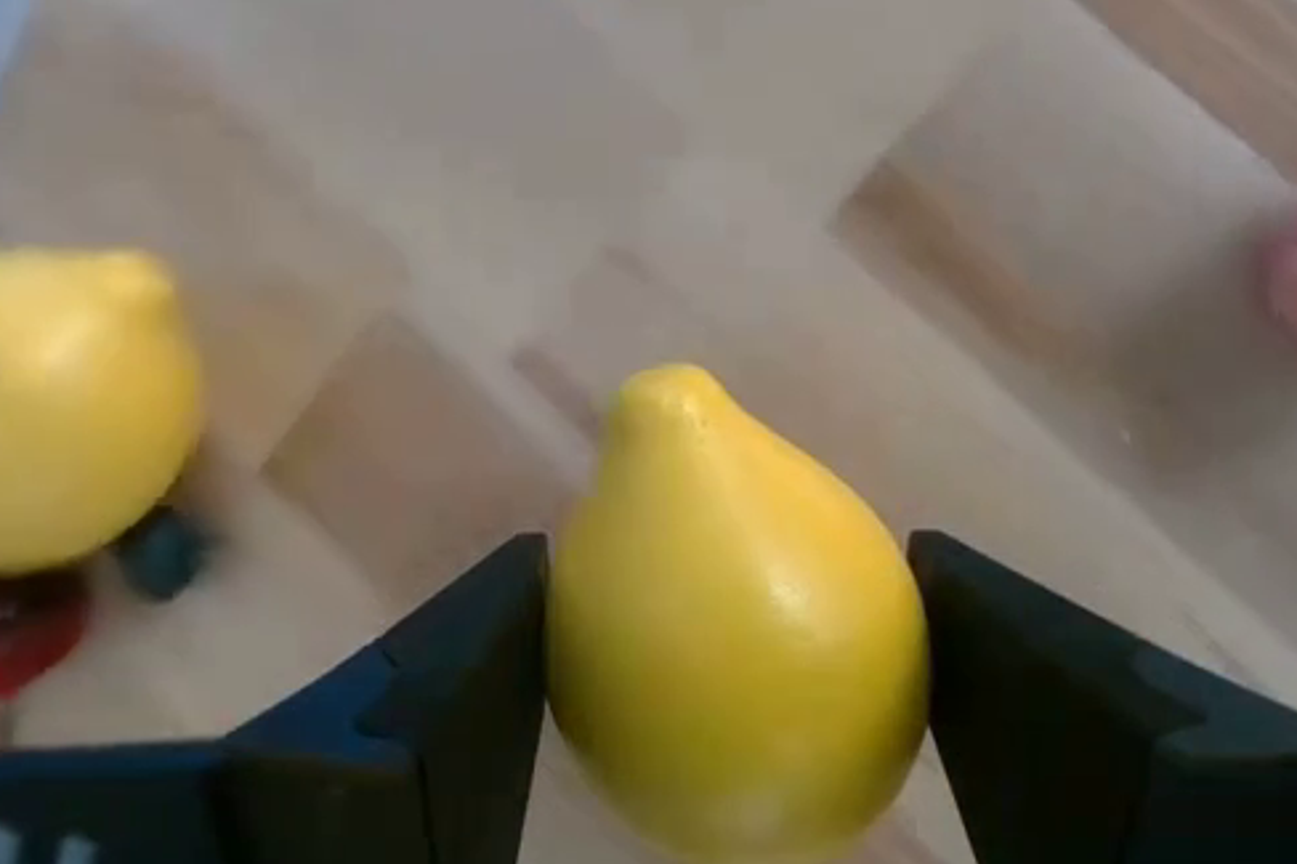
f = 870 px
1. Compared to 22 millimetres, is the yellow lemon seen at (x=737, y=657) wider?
yes
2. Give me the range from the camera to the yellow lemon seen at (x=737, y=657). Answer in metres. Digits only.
0.082
